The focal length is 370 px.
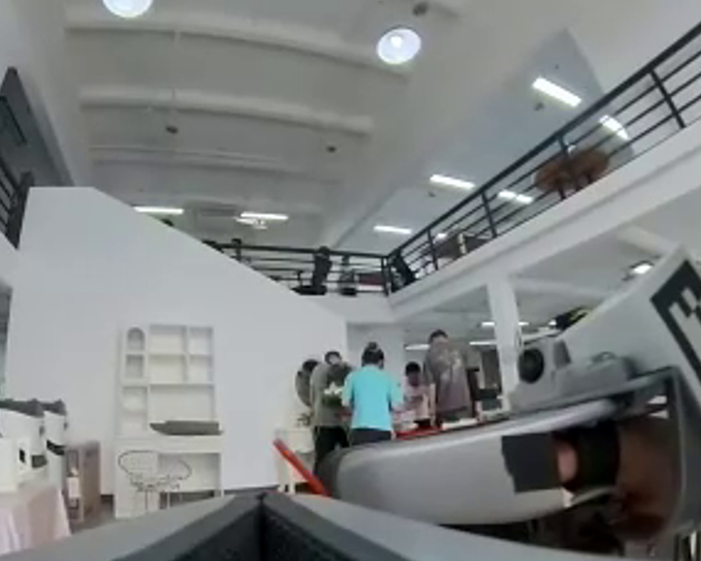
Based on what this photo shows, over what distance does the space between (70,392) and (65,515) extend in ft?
7.38

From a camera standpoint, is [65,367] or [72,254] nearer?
[65,367]

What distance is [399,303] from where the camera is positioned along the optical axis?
6580 millimetres

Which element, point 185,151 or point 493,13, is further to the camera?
point 185,151

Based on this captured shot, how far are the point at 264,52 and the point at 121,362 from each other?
14.858 ft

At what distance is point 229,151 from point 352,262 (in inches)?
121.42

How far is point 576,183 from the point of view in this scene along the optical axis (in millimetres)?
4348

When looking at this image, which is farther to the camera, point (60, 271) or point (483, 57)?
point (483, 57)

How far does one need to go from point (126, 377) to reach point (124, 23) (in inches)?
176.62

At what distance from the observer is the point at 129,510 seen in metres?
2.50

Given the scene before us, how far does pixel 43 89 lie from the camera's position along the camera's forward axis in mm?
3490

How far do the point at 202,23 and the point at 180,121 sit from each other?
169.2 centimetres

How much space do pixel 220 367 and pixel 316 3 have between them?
4714mm

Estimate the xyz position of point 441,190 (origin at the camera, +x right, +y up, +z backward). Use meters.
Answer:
(1.714, 1.675, -7.048)

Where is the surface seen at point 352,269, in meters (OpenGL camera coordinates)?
(0.054, 0.216, -7.187)

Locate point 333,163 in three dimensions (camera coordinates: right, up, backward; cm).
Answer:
(-27.8, 219.7, -693.8)

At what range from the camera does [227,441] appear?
3.52 metres

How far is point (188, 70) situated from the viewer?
4.67m

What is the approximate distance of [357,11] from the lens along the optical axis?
454.8cm

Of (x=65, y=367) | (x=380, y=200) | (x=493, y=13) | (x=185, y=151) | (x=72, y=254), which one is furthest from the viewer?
(x=380, y=200)

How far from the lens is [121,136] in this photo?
5221mm

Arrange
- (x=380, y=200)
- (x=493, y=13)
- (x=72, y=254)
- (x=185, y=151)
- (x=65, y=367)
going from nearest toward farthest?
(x=65, y=367) → (x=72, y=254) → (x=493, y=13) → (x=185, y=151) → (x=380, y=200)

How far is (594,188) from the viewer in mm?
3678
